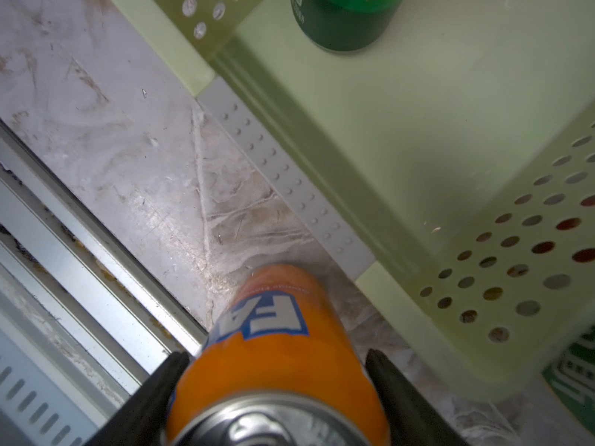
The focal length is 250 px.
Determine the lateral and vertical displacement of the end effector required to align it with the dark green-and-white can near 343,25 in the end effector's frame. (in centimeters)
right: 3.4 cm, then up: 11.6 cm

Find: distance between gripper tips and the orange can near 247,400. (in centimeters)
4.1 cm

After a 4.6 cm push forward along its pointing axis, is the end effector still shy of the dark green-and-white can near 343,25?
yes

